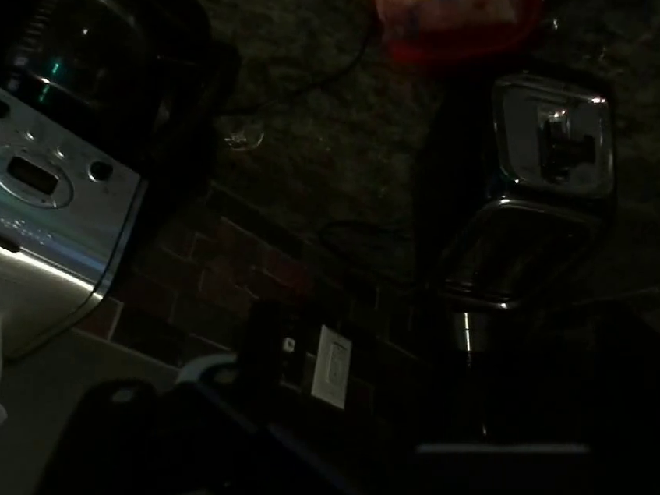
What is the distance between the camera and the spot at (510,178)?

55.4 centimeters

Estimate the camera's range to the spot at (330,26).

63.3 centimeters

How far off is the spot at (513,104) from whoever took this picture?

58.8 centimeters

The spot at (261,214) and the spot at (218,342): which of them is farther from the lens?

the spot at (261,214)

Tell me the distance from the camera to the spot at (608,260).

93.1 centimeters

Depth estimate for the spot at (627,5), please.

56.8 centimeters

